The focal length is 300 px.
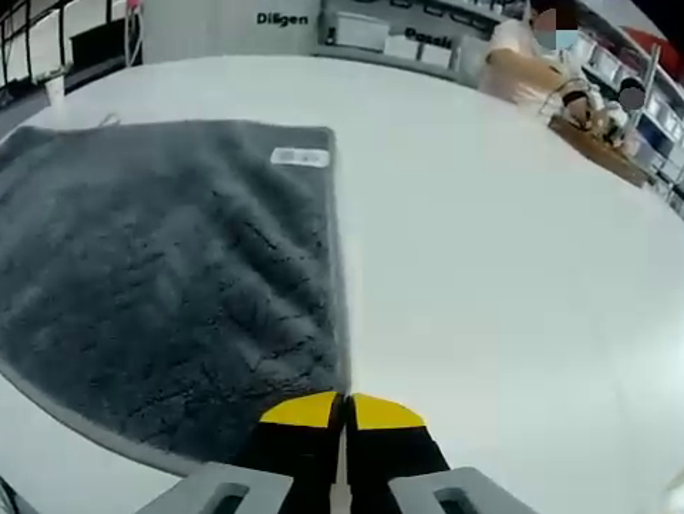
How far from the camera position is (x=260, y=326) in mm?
139

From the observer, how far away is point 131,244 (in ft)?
0.53

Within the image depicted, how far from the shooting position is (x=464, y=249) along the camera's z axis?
8.18 inches

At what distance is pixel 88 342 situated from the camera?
110 mm

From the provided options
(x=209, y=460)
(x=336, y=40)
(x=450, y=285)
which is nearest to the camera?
(x=209, y=460)

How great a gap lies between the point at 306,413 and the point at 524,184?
363mm

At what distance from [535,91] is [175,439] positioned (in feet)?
4.47

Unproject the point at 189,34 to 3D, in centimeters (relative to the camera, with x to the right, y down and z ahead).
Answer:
(-136.3, -203.0, 193.1)

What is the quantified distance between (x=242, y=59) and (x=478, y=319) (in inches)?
39.27

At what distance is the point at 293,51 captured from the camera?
2186mm

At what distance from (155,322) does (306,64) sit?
83.5 cm

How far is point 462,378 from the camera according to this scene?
0.14 m

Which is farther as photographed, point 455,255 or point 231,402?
point 455,255

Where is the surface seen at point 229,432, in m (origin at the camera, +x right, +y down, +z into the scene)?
(-0.045, 0.072, 0.102)

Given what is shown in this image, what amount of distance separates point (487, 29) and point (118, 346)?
10.249 ft

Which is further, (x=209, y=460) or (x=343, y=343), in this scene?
(x=343, y=343)

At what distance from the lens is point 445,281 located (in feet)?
0.60

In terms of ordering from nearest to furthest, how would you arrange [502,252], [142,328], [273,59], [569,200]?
[142,328], [502,252], [569,200], [273,59]

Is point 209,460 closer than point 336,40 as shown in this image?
Yes

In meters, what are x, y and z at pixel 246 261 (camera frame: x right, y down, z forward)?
(-0.054, 0.002, 0.167)

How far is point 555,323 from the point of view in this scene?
6.59 inches

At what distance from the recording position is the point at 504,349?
15.0cm
